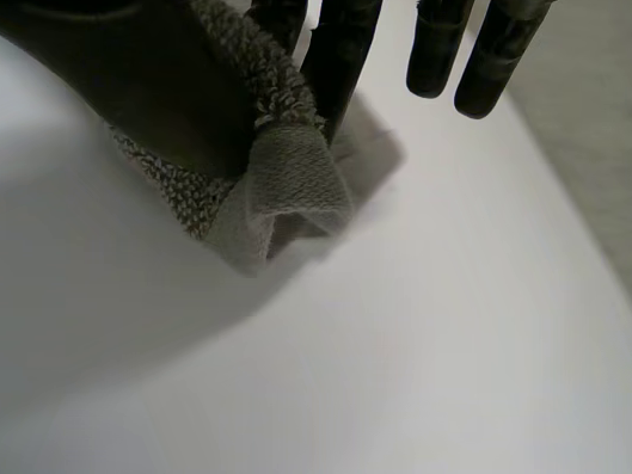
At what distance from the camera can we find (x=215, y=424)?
8.53 inches

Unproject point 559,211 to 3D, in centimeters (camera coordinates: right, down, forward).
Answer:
(27.5, -2.9, 54.4)

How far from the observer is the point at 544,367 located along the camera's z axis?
0.403m

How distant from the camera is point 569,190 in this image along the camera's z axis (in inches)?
23.32

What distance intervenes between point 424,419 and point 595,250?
0.398 m

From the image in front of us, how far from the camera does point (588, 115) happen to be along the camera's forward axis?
560 mm

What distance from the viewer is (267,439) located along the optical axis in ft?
0.758

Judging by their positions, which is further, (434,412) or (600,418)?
(600,418)

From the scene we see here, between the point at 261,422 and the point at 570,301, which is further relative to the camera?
the point at 570,301

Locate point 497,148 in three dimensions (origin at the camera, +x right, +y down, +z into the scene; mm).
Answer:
(184, -90, 485)

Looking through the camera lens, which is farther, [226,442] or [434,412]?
[434,412]

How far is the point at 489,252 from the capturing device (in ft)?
1.290

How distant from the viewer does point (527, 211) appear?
474 millimetres

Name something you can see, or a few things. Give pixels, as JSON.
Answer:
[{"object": "towel", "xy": [286, 183]}]

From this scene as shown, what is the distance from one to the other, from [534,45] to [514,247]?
291mm

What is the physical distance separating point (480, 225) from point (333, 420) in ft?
0.719

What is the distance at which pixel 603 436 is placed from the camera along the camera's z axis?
437mm

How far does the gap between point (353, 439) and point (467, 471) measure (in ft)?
0.335
